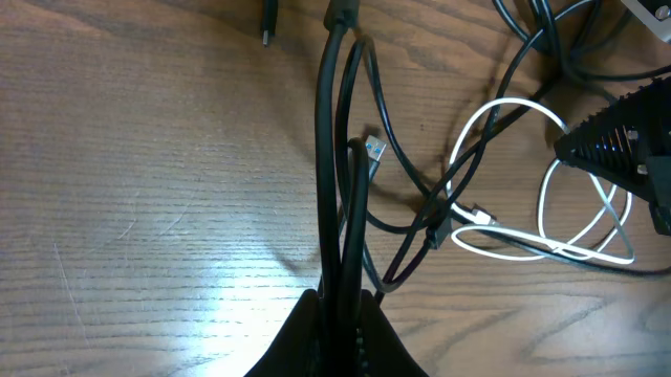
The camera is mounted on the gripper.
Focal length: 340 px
Need to know the nearer one: the spot at (401,132) or the spot at (411,322).
spot at (401,132)
Camera-to-spot at (513,308) range? [inches] Round it. Digits only.
11
How far is the spot at (498,31) from where the picture was taken? [inches] Round it. Digits only.
9
Tell me the distance between the spot at (601,195) and the spot at (513,308). [inches] Round it. Digits only.
5
